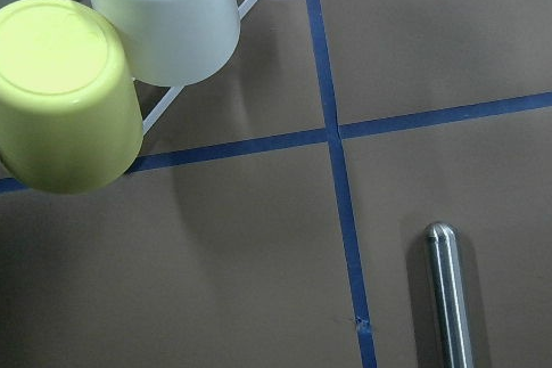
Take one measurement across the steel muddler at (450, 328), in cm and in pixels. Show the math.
Actual span ≈ 1.9 cm
Opposite edges: (440, 330), (468, 326)
Apparent span = √((468 - 440)² + (330 - 326)²) = 28 px
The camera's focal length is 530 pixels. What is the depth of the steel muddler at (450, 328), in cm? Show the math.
Distance from the camera = focal length × actual span / apparent span = 530 × 1.9 / 28 = 36.0 cm
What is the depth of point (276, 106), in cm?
36.8
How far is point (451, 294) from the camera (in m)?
0.35
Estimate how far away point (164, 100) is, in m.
0.36
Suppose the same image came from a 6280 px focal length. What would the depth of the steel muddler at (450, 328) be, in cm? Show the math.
Distance from the camera = focal length × actual span / apparent span = 6280 × 1.9 / 28 = 426.1 cm
